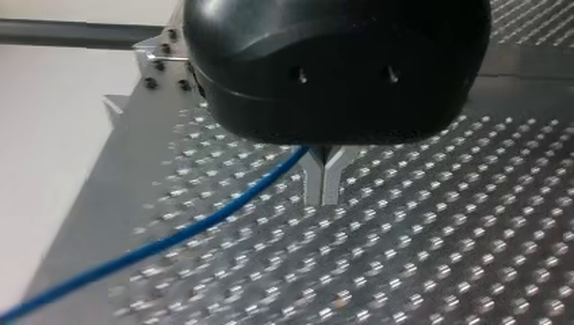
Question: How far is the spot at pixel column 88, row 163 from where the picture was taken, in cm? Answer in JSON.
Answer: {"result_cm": 30.0}

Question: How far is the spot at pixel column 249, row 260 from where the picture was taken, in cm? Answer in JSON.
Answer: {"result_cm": 24.2}

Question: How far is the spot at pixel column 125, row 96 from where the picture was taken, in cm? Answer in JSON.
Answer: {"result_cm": 37.5}

